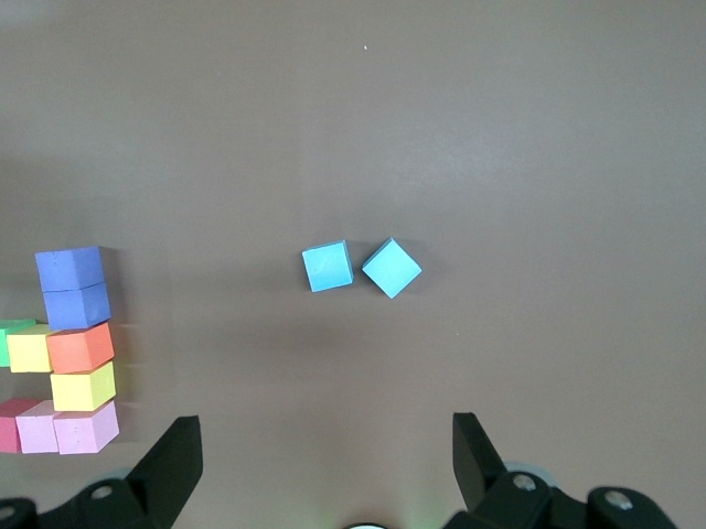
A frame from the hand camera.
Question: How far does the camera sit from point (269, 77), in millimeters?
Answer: 626 millimeters

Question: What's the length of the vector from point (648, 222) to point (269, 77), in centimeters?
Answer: 59.8 centimeters

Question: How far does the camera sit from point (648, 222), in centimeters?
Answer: 62.6 centimeters

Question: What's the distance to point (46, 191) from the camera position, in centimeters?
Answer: 67.2 centimeters

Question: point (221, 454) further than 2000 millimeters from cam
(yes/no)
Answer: no

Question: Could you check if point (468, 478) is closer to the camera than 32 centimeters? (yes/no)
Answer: yes

